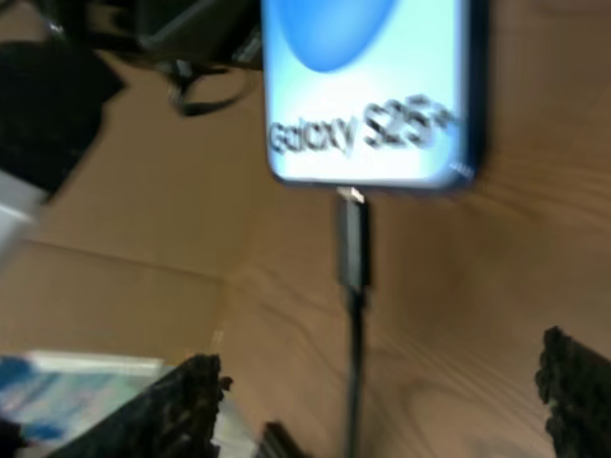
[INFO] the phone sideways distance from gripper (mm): right 3
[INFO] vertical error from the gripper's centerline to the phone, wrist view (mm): up 66
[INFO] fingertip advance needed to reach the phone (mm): 15
